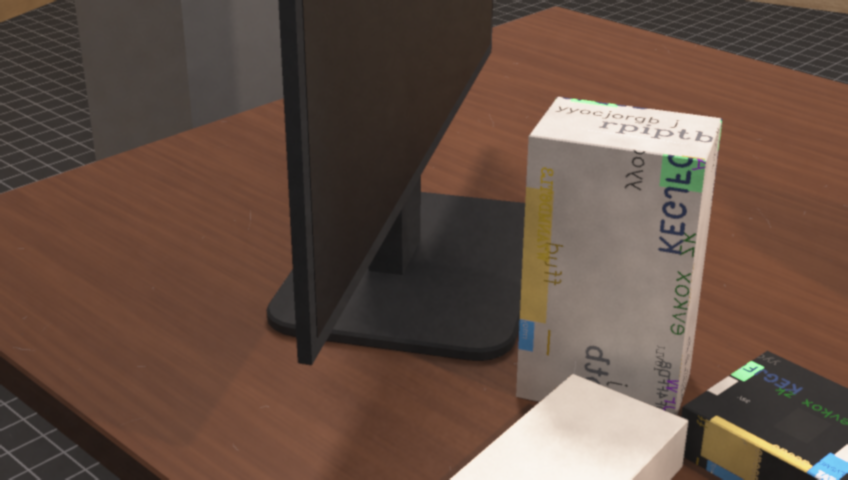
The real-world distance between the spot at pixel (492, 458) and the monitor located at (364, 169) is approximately 176 millimeters.
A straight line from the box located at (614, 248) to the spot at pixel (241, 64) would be 927 millimeters long.
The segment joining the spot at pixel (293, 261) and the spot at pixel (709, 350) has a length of 321 millimeters.
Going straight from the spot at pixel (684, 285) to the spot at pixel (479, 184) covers 364 millimeters.
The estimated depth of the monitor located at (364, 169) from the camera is 686 millimeters.
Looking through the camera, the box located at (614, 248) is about 676 millimeters away.
